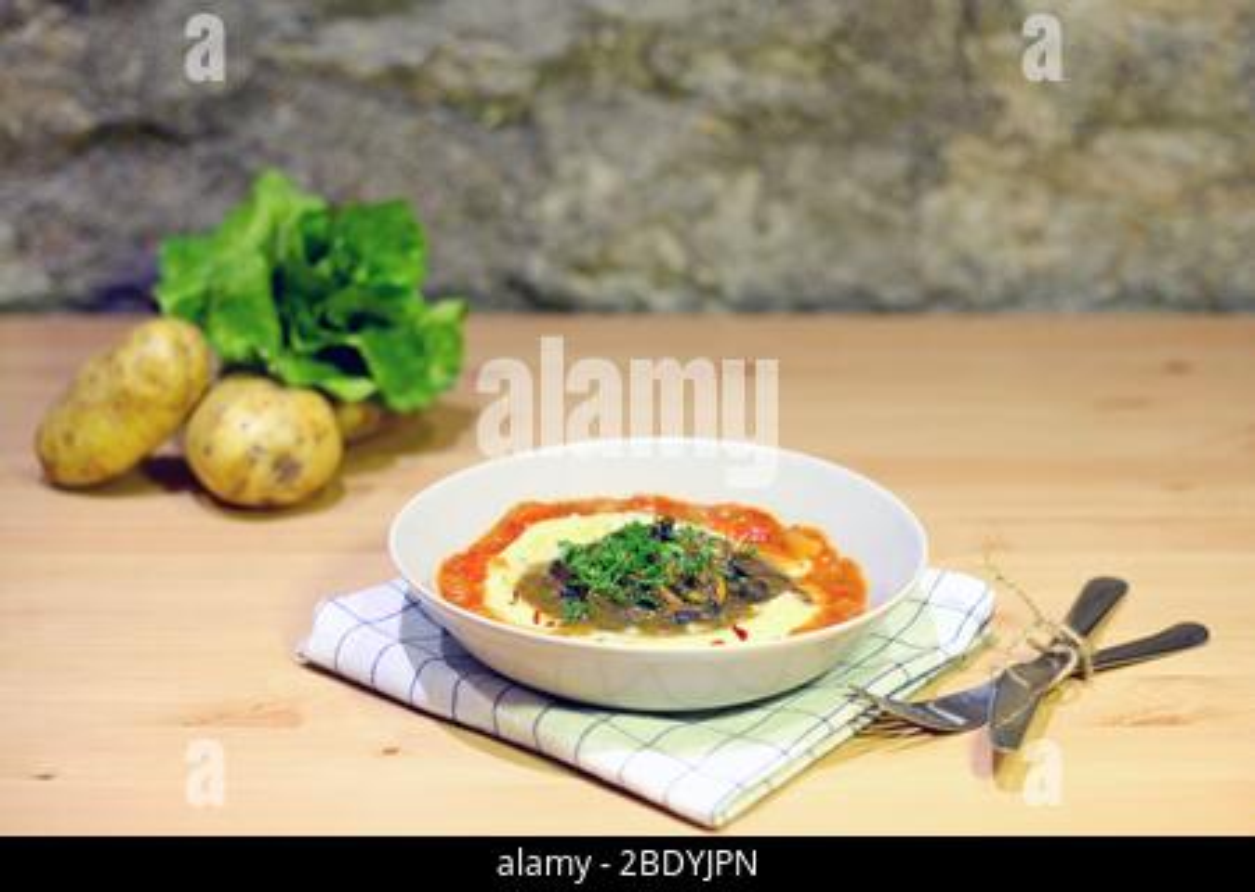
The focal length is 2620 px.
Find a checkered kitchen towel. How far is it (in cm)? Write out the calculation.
Position in the image: (648, 745)
Opposite edges: (302, 656), (966, 650)
Apparent span = √((966 − 302)² + (656 − 650)²) = 664 px
Physical span ≈ 27.4 cm
Distance = focal length × physical span / apparent span = 2620 × 27.4 / 664 = 108.1 cm
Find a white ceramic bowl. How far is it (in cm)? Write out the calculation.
Position in the image: (673, 478)
Opposite edges: (394, 561), (924, 561)
Apparent span = 924 − 394 = 530 px
Physical span ≈ 23.7 cm
Distance = focal length × physical span / apparent span = 2620 × 23.7 / 530 = 117.2 cm
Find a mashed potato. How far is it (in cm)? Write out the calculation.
Position in the image: (592, 531)
Opposite edges: (492, 561), (812, 617)
Apparent span = √((812 − 492)² + (617 − 561)²) = 325 px
Physical span ≈ 14.1 cm
Distance = focal length × physical span / apparent span = 2620 × 14.1 / 325 = 113.7 cm
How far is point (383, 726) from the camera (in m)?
1.100
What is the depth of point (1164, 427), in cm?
144.6
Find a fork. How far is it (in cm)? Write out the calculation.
Position in the image: (983, 695)
Opposite edges: (865, 728), (1206, 631)
Apparent span = √((1206 − 865)² + (728 − 631)²) = 355 px
Physical span ≈ 14.8 cm
Distance = focal length × physical span / apparent span = 2620 × 14.8 / 355 = 109.2 cm
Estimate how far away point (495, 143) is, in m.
1.619
